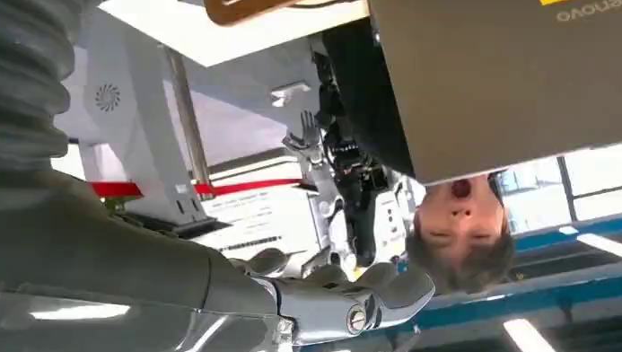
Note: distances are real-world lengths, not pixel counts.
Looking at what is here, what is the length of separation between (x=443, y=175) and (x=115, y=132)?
1.254 metres

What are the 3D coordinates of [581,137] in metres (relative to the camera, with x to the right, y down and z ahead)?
(0.199, -0.028, 0.275)

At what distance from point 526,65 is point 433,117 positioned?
86 mm

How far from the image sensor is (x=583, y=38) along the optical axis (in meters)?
0.298

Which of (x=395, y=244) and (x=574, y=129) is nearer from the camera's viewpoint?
(x=574, y=129)

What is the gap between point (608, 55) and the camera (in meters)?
0.287

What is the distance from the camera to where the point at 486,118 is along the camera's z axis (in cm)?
30.2

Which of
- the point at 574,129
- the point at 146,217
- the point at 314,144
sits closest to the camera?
the point at 574,129

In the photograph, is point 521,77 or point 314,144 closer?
point 521,77

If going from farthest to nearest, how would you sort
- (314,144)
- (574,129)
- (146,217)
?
(314,144)
(146,217)
(574,129)

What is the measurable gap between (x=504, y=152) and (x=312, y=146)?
5.310 feet

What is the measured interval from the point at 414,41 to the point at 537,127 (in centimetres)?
12.9

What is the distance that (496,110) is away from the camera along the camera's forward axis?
0.989 ft

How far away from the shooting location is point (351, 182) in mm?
1964

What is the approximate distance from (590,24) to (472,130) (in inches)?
5.12

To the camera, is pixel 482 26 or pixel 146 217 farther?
pixel 146 217

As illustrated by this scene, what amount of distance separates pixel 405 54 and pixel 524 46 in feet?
0.322

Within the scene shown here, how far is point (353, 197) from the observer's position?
1934 mm

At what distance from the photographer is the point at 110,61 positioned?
50.68 inches

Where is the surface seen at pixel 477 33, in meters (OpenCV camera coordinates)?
(0.145, -0.124, 0.329)

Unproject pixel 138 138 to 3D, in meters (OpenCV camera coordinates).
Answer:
(-0.553, -0.120, 1.274)

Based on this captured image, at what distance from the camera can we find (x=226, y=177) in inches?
210.76

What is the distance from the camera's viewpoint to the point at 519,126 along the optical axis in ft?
0.958
